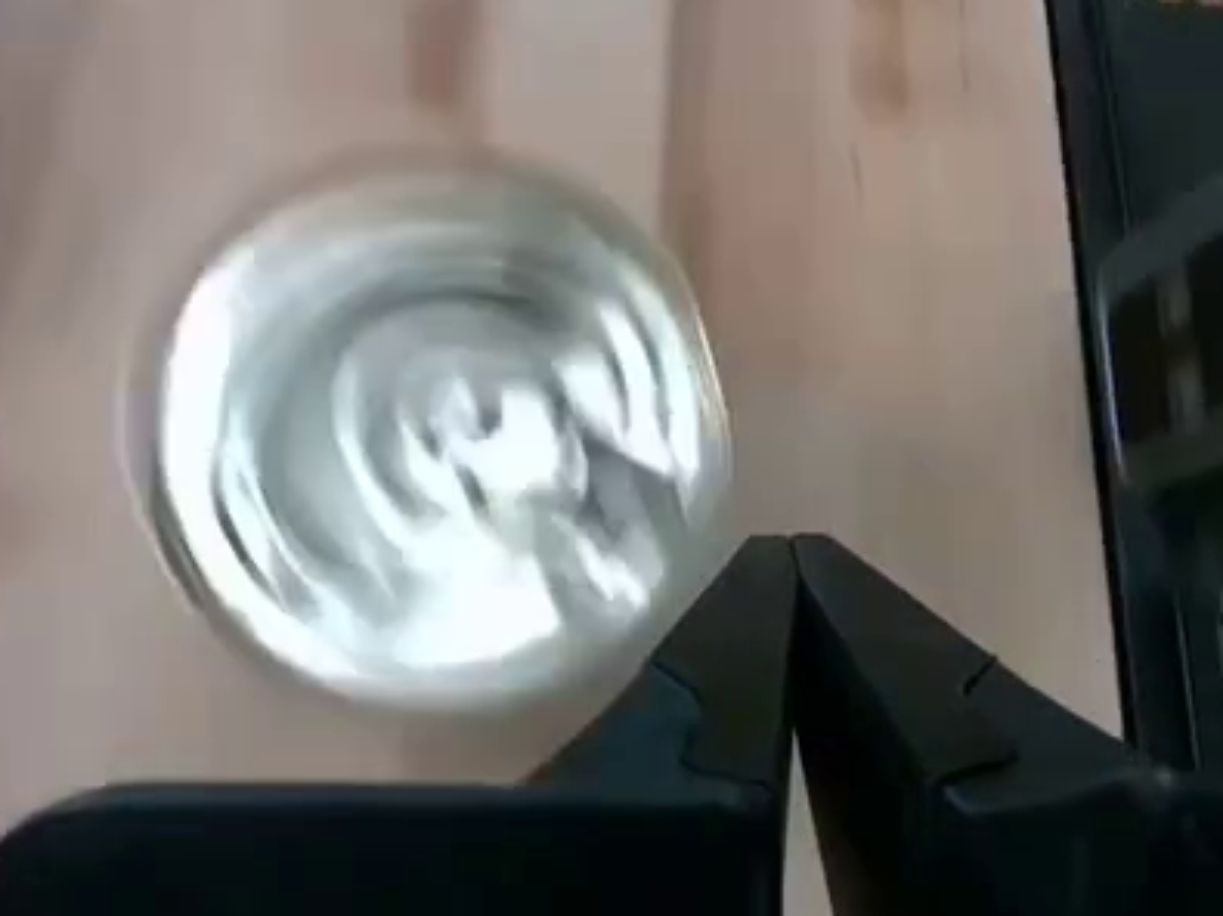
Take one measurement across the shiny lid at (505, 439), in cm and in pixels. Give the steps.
Physical size ~ 10.5 cm
Endpoints: (156, 439), (726, 439)
Apparent size = 726 - 156 = 570 px
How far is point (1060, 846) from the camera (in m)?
0.043
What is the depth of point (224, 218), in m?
0.200
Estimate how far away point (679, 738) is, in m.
0.063
